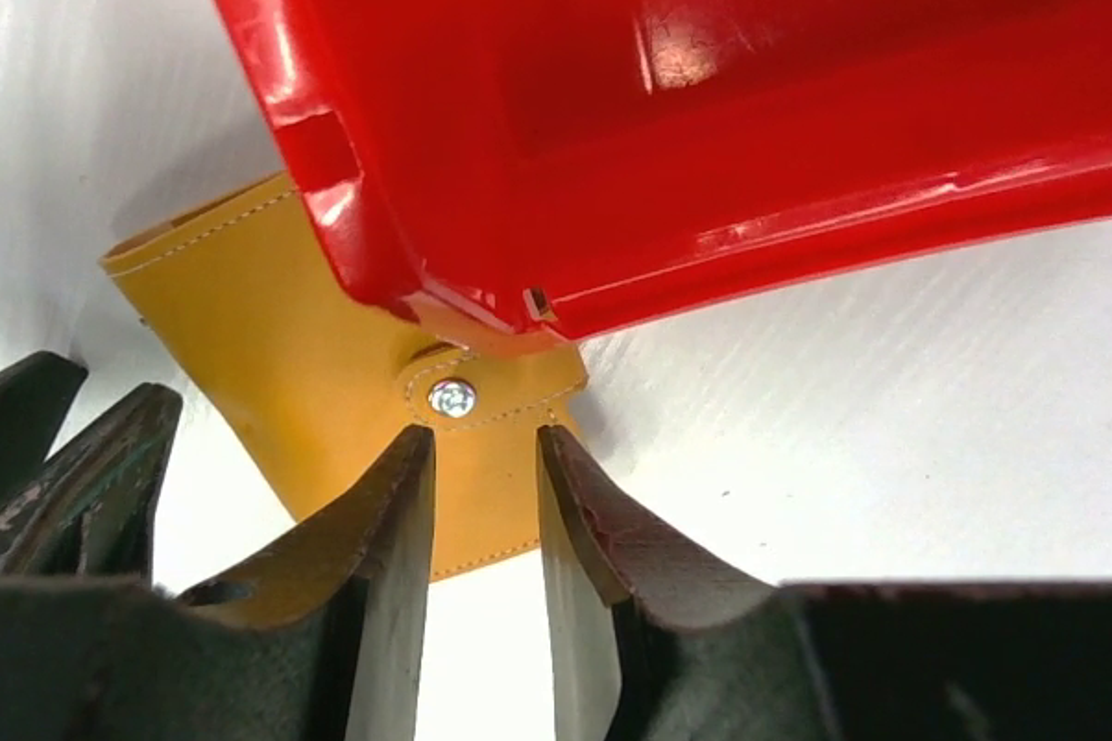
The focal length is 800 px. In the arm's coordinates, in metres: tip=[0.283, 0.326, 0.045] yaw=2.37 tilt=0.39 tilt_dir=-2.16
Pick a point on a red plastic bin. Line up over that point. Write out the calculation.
Red plastic bin: pixel (634, 111)
Spot straight below the gripper: (490, 386)
Offset right in the picture ≈ 0.026 m
Offset up in the picture ≈ 0.053 m
Picture right, in the arm's axes = (cos(yaw), sin(yaw)) = (cos(2.37), sin(2.37)) = (-0.717, 0.697)
Picture up, in the arm's axes = (-sin(yaw), cos(yaw)) = (-0.697, -0.717)
Move = offset right * picture right + offset up * picture up = 0.026 * (-0.717, 0.697) + 0.053 * (-0.697, -0.717) = (-0.056, -0.020) m
Goal = tip + move = (0.283, 0.326) + (-0.056, -0.020) = (0.227, 0.306) m
Distance to move = sqrt((-0.056)^2 + (-0.020)^2) = 0.059 m
Lined up before the move (within 0.02 m)? 0.059 >= 0.02, so no
